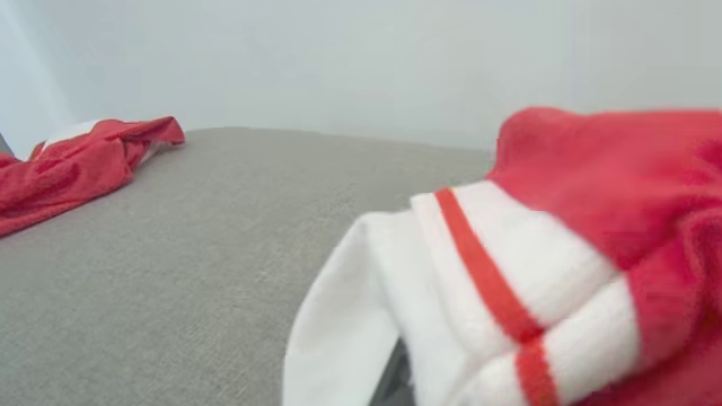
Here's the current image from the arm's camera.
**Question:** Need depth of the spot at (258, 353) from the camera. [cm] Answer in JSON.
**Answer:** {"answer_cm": 23.4}

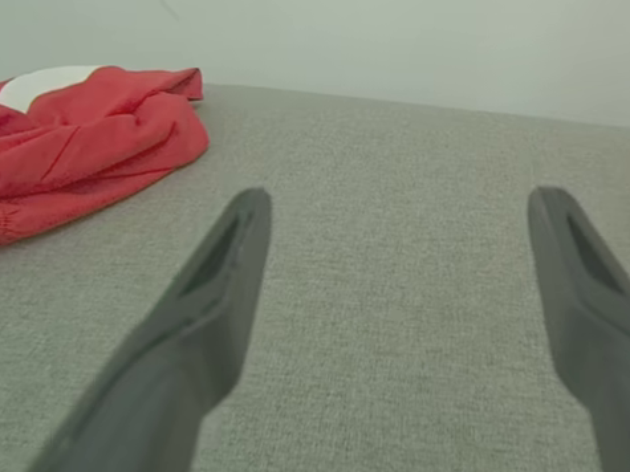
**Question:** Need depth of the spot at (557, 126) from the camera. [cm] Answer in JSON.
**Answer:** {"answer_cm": 44.7}

